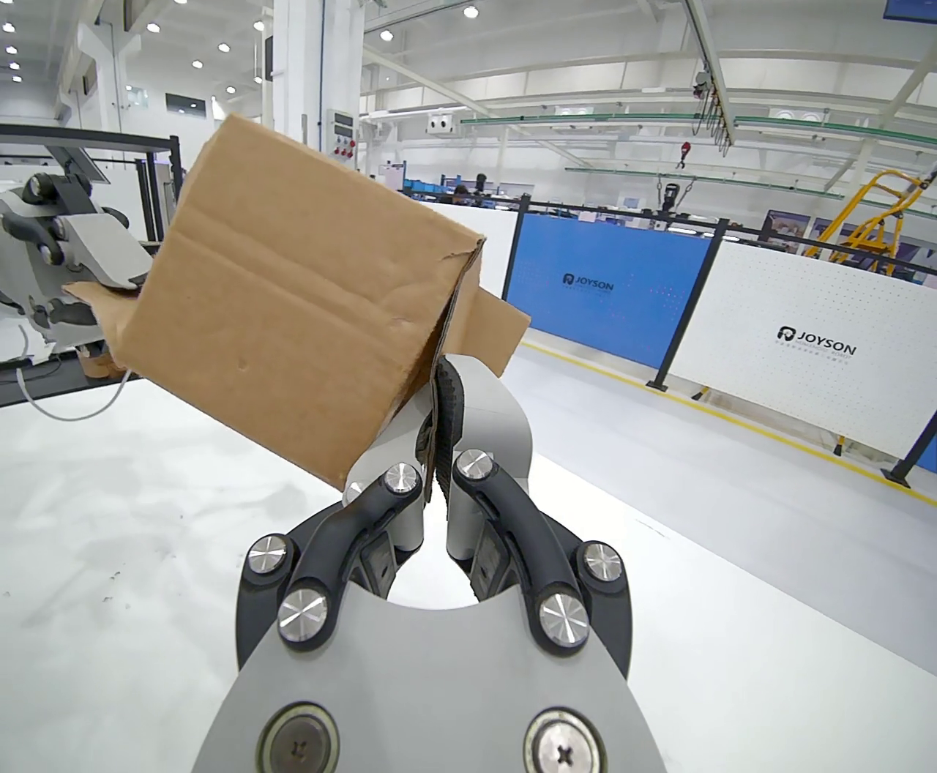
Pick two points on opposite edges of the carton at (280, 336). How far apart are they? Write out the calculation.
Physical size: about 10.0 cm
Edge pixels: (229, 426), (370, 180)
Size in pixels = sqrt((370 - 229)^2 + (426 - 180)^2) = 284 px
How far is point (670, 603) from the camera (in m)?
0.301
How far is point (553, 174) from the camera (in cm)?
509.2
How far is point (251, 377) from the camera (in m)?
0.130
